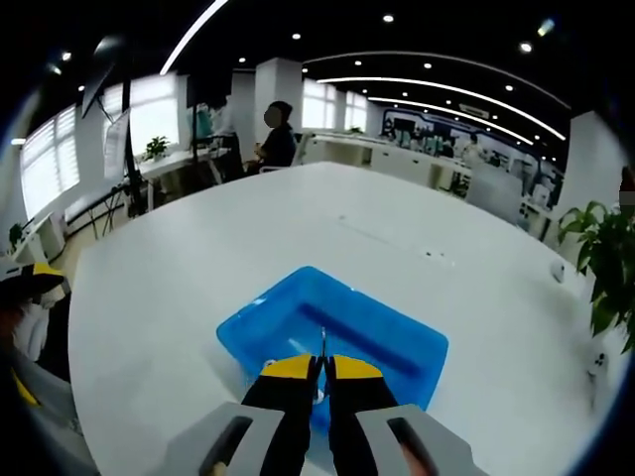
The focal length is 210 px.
Operator: How much distance separates the camera from the surface at (224, 261), in metres? Roughly is fine. Reply in plain English.
Robot: The surface at (224, 261) sits about 0.31 metres away.
Operator: What's the distance to the surface at (381, 198) from the camera position, in metres? Roughly is fine. Reply in plain English.
Robot: It's about 0.59 metres away.
Operator: Find out if the surface at (385, 292) is farther than 0.49 metres from the camera
Yes or no?
Robot: No
Operator: What's the as-the-crow-flies distance from the surface at (293, 121) to the surface at (224, 261), in metres? Roughly is fine. Reply in plain English.
Robot: Around 4.00 metres, point to point.
Operator: Find the real distance, not the image one, between the surface at (307, 74) and the surface at (393, 316). In metres, please. Roughly is fine. Reply in plain English.
Robot: Just about 5.59 metres.
